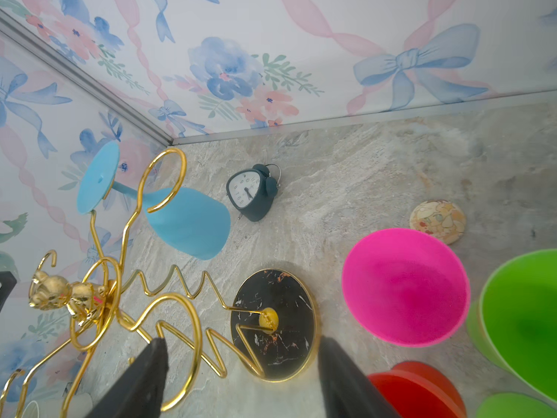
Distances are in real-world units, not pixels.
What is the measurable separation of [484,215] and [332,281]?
7.82 inches

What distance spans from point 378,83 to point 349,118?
0.078m

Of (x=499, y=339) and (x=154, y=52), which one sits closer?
(x=499, y=339)

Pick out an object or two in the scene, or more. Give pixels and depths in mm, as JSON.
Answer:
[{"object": "mottled round disc", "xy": [439, 221], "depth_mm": 355}]

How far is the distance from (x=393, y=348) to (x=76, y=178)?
2.523 ft

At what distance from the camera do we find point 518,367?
18.1 cm

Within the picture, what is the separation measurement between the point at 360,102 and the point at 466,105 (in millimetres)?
144

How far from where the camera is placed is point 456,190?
1.200 ft

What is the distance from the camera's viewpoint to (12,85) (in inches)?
18.79

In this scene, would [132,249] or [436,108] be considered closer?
[436,108]

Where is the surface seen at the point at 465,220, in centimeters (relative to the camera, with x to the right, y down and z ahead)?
(22.4, 1.3, 34.7)

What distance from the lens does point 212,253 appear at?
0.302 m

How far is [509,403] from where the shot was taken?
0.925 feet

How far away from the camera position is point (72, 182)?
1.941 feet

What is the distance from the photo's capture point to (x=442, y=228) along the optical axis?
1.152ft

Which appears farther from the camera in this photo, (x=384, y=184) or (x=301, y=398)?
(x=384, y=184)

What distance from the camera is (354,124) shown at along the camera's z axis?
472 mm

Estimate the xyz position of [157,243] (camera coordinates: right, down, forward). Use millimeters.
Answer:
(-325, 87, 630)
